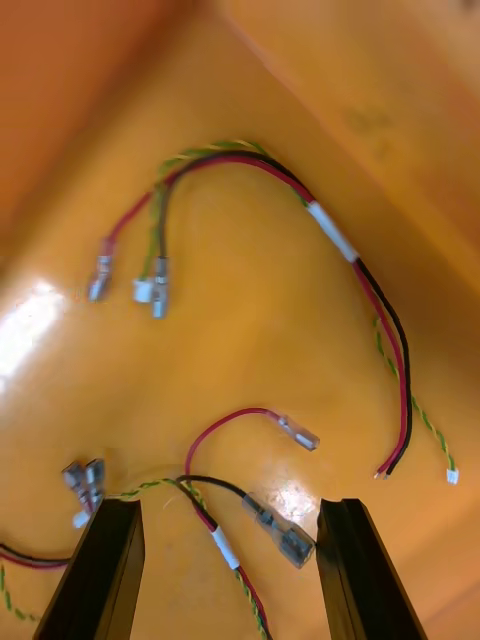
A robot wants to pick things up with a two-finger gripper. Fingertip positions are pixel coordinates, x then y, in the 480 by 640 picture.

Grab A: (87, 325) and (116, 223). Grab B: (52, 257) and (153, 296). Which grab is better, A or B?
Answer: A

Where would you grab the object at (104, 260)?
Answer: [[97, 325], [110, 224]]

